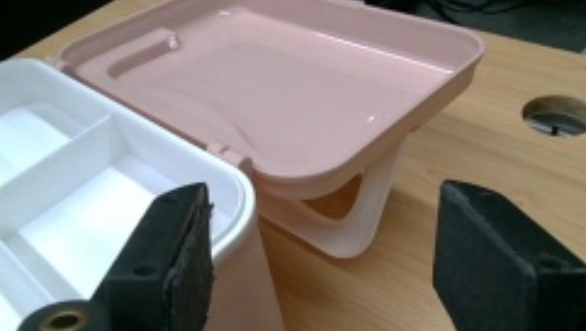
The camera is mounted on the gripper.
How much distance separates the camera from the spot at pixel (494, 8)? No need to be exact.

1.82 m.

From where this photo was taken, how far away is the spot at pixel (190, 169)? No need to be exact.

0.22 m.

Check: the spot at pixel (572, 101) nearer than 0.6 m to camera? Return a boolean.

True

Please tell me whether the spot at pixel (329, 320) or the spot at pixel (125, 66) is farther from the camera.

The spot at pixel (125, 66).

